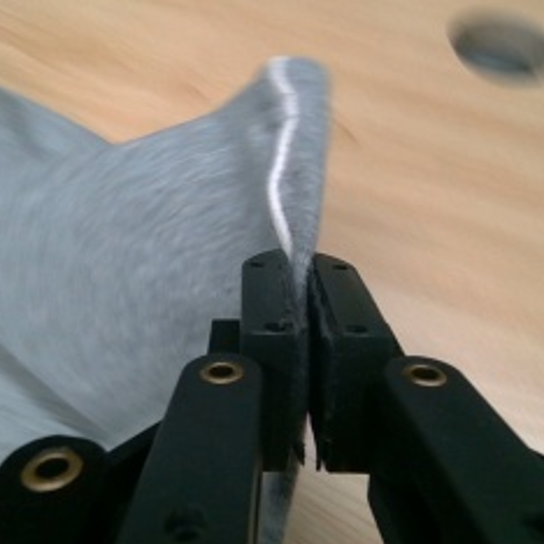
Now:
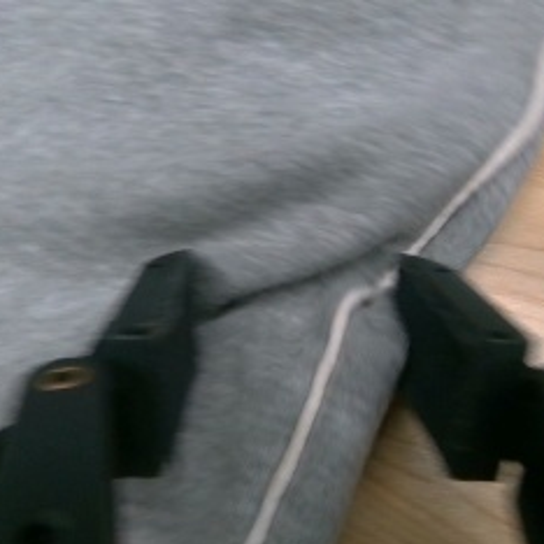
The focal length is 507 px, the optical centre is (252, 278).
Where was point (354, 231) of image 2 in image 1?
hidden
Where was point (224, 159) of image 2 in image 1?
hidden
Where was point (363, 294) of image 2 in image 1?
hidden
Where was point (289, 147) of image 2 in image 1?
hidden
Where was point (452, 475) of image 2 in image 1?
on the gripper
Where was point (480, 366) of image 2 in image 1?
on the gripper
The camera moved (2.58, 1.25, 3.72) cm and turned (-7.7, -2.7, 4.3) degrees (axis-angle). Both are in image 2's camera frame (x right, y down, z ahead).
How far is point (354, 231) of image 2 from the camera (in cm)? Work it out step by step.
Same point in image 1: hidden, so can't triangulate
Depth: about 9.8 cm
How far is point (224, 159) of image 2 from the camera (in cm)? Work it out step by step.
Same point in image 1: hidden, so can't triangulate
Depth: about 10.6 cm
